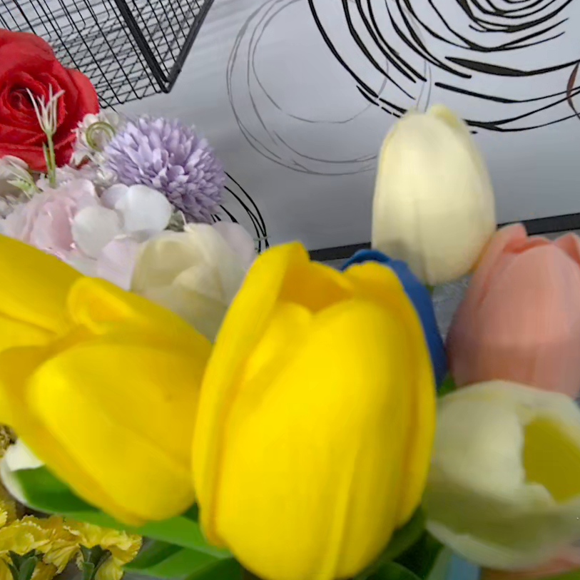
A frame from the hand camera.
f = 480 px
If the robot turns its camera a little to the right, does the bloom at [434, 190] move toward the middle of the view? yes
Suppose two copies of the bloom at [434, 190] slid sideways at the same speed in opposite directions. Which way, left or right, is the one that exits the photo first going? right
